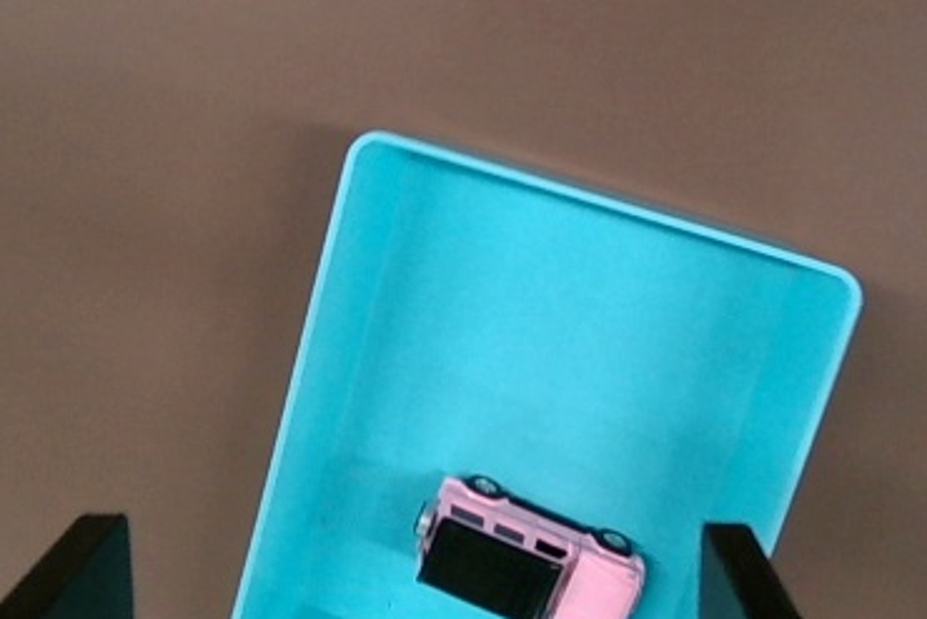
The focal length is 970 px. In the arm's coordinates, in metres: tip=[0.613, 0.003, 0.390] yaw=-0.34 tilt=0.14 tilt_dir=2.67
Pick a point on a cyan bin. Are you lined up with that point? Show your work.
Cyan bin: at (544, 274)
Going straight down, the gripper lands at: (558, 232)
Gap right in the picture ≈ -0.008 m
Gap up in the picture ≈ -0.024 m
Picture right, in the arm's axes = (cos(yaw), sin(yaw)) = (cos(-0.34), sin(-0.34)) = (0.943, -0.333)
Picture up, in the arm's axes = (-sin(yaw), cos(yaw)) = (0.333, 0.943)
Move = gap right · picture right + gap up · picture up = -0.008 · (0.943, -0.333) + (-0.024) · (0.333, 0.943) = (-0.016, -0.020) m
Goal = tip + move = (0.613, 0.003) + (-0.016, -0.020) = (0.597, -0.017) m
Length of the move = √((-0.016)² + (-0.020)²) = 0.026 m
Lined up (within 0.02 m)? 0.026 ≥ 0.02, so no
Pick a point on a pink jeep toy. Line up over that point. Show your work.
Pink jeep toy: at (532, 560)
Going straight down, the gripper lands at: (558, 232)
Gap right in the picture ≈ -0.013 m
Gap up in the picture ≈ -0.168 m
Picture right, in the arm's axes = (cos(yaw), sin(yaw)) = (cos(-0.34), sin(-0.34)) = (0.943, -0.333)
Picture up, in the arm's axes = (-sin(yaw), cos(yaw)) = (0.333, 0.943)
Move = gap right · picture right + gap up · picture up = -0.013 · (0.943, -0.333) + (-0.168) · (0.333, 0.943) = (-0.068, -0.154) m
Goal = tip + move = (0.613, 0.003) + (-0.068, -0.154) = (0.545, -0.151) m
Length of the move = √((-0.068)² + (-0.154)²) = 0.168 m
Lined up before moving (within 0.02 m)? 0.168 ≥ 0.02, so no
